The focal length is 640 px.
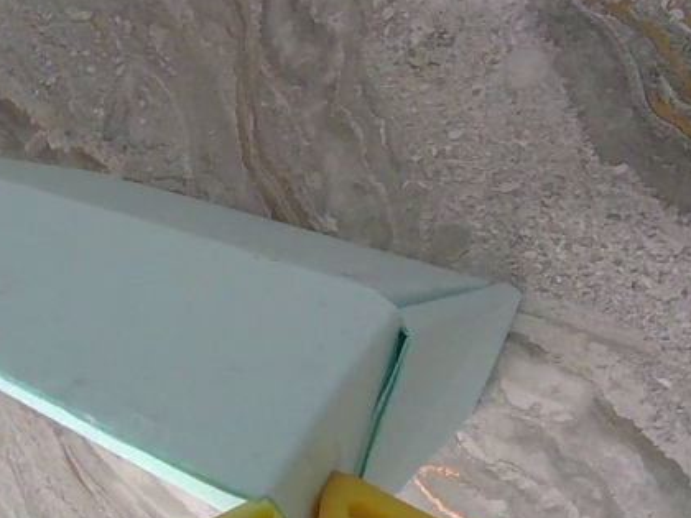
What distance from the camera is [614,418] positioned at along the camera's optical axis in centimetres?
17.9

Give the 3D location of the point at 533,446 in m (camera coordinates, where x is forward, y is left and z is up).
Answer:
(0.187, -0.054, -0.054)

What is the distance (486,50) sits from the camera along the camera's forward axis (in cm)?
19.5

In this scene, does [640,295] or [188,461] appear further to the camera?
[640,295]

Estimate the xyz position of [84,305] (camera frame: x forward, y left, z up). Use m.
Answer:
(0.122, 0.051, -0.009)

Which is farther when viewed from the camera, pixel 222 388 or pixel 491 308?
pixel 491 308

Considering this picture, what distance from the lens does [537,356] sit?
18.7 centimetres

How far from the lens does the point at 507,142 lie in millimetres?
192

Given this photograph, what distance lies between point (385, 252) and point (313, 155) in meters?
0.04

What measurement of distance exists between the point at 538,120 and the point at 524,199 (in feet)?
0.07

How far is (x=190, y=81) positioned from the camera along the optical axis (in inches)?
9.32

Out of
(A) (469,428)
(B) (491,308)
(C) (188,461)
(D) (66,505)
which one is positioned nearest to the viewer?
(C) (188,461)

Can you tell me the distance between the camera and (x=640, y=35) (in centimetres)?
17.9

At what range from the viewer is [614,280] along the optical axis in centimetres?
18.0

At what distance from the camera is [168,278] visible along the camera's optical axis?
129 mm

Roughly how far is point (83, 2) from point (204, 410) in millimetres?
223

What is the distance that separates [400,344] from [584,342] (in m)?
0.09
